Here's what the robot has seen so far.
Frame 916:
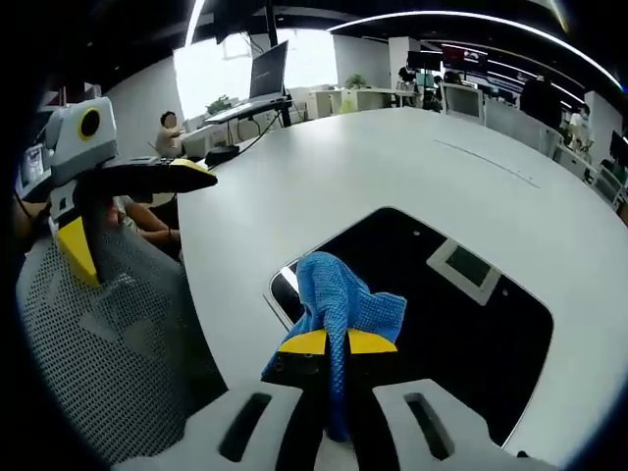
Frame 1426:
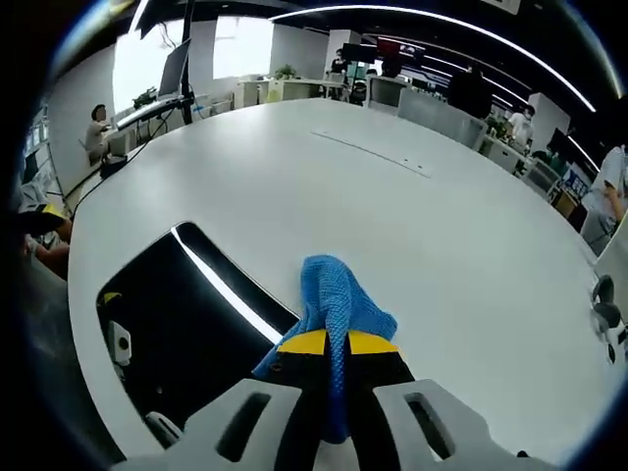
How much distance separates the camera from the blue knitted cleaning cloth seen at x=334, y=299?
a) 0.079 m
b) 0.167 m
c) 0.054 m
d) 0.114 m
d) 0.114 m
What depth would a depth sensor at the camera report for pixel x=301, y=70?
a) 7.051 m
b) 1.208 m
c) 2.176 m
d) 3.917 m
d) 3.917 m
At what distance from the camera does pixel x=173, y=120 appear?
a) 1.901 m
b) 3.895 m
a) 1.901 m
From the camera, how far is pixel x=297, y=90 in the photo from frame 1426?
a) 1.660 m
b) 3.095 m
b) 3.095 m
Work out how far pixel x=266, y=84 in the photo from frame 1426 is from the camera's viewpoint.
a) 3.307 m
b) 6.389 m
a) 3.307 m
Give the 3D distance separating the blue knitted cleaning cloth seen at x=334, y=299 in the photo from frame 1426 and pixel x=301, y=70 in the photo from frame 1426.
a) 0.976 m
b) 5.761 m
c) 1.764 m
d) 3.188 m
b) 5.761 m
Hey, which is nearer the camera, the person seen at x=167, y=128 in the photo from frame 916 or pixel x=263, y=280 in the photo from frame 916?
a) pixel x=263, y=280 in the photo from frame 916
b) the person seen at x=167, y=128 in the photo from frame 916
a) pixel x=263, y=280 in the photo from frame 916
